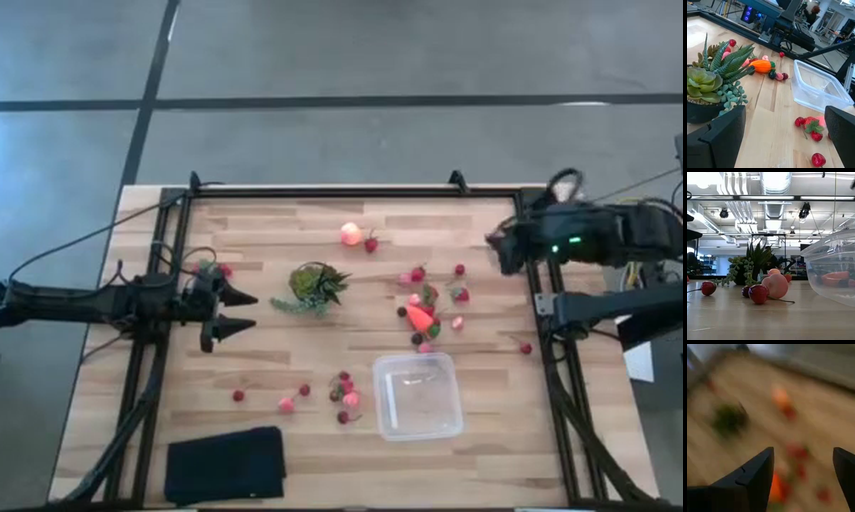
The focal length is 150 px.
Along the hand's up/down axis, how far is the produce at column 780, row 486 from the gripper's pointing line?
down: 0.210m

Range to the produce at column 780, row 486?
0.374m

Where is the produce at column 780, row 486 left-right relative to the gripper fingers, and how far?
left: 0.045m

